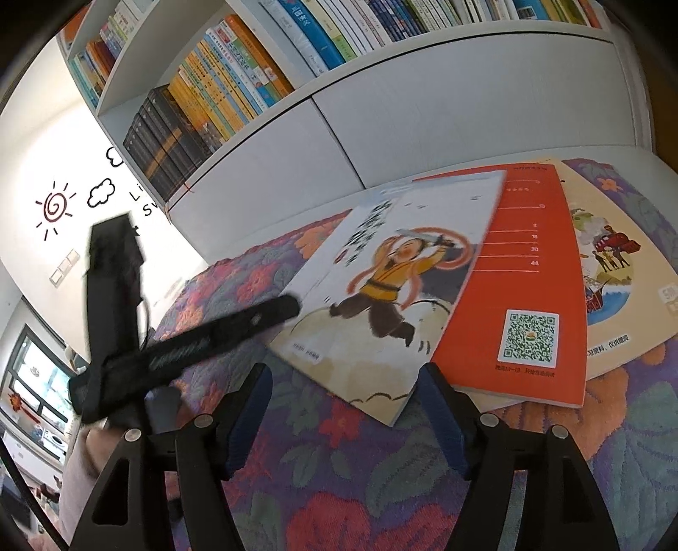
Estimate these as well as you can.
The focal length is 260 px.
Tell me the distance between the camera and the flowery cloth at 339,488. It may not be in the frame, in which case answer 'missing'.
4.1 inches
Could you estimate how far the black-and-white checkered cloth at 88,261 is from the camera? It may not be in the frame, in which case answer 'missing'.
missing
Does this frame include the top book?
yes
